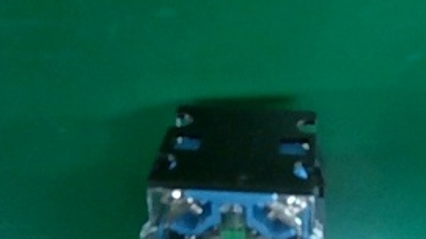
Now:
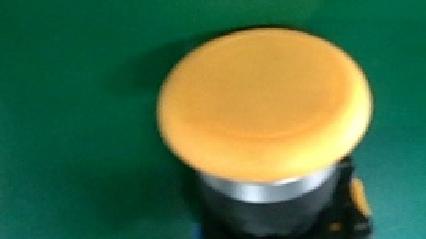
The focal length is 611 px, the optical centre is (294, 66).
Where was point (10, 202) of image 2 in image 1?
out of view
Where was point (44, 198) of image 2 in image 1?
out of view
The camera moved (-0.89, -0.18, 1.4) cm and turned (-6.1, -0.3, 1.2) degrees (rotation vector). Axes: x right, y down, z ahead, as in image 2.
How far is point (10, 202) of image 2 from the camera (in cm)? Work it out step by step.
Match in image 1: out of view, so can't triangulate
Depth ≈ 14.3 cm
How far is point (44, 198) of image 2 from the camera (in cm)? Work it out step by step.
Match in image 1: out of view, so can't triangulate
Depth ≈ 14.4 cm
